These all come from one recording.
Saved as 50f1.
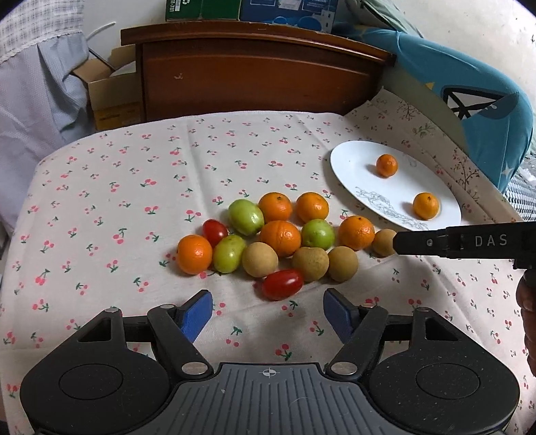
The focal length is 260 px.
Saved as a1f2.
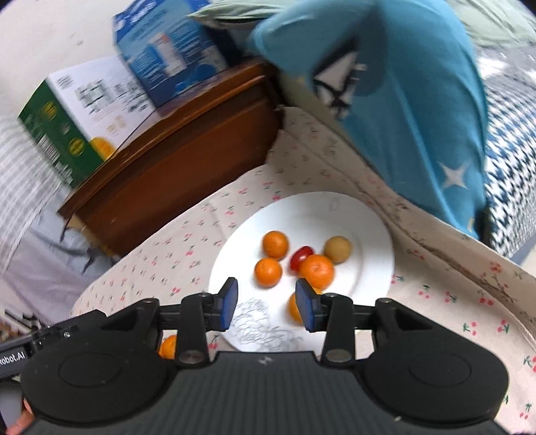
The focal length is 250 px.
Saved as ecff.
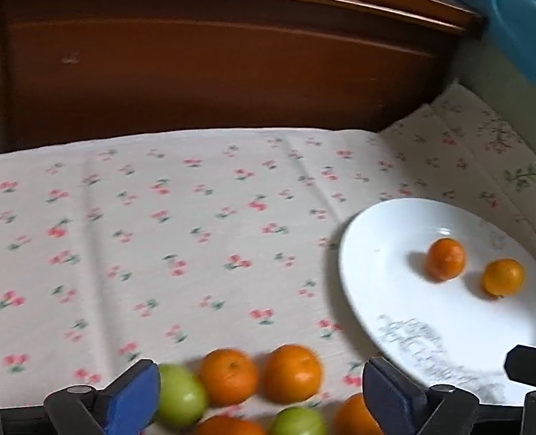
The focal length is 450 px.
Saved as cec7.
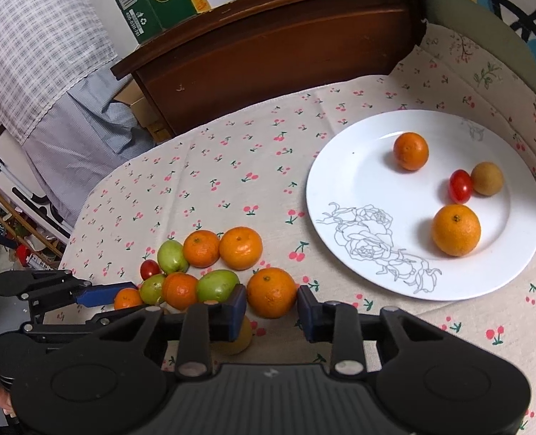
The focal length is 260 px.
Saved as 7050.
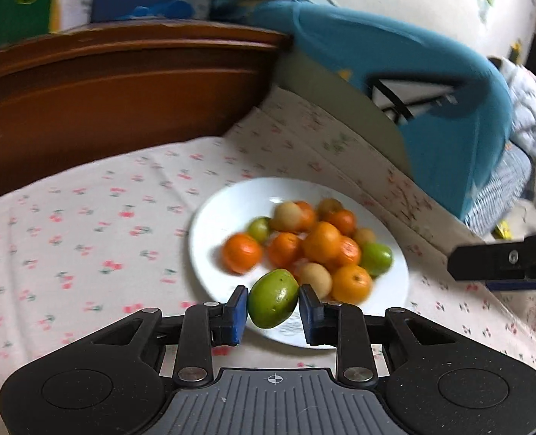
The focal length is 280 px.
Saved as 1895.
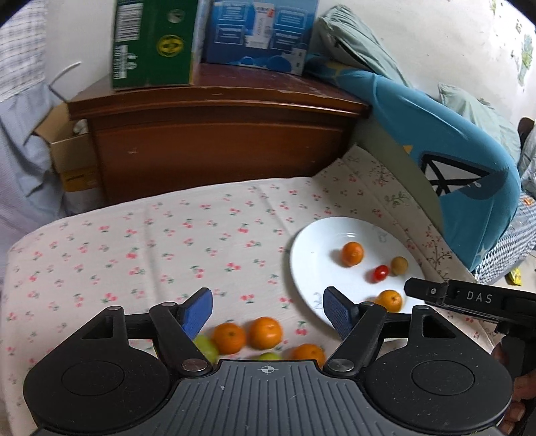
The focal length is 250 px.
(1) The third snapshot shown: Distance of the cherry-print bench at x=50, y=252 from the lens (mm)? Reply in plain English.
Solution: The cherry-print bench at x=50, y=252 sits about 276 millimetres away.
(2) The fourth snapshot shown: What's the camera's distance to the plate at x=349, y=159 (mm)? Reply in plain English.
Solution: Close to 228 millimetres.
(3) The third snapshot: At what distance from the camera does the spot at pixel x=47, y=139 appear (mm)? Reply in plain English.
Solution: Its depth is about 396 millimetres.
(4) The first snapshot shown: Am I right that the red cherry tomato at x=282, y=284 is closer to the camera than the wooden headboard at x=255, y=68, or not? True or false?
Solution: True
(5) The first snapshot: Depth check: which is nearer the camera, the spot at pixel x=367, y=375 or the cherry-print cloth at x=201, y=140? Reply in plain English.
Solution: The spot at pixel x=367, y=375 is closer to the camera.
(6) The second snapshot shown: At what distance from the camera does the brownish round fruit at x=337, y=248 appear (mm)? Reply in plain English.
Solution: Around 225 millimetres.
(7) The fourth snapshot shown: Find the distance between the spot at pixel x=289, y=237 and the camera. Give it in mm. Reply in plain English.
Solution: 208 millimetres.
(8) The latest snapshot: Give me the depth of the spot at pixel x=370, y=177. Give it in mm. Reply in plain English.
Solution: Estimated at 398 millimetres.
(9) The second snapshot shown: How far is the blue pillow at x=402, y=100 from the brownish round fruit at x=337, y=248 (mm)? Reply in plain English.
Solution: Estimated: 147 millimetres.
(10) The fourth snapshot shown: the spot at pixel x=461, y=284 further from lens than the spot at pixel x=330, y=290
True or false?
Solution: False
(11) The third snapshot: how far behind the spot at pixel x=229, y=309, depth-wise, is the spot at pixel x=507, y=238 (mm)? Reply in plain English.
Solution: 98 millimetres more distance.
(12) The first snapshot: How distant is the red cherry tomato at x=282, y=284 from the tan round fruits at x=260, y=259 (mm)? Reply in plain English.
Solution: They're about 24 millimetres apart.
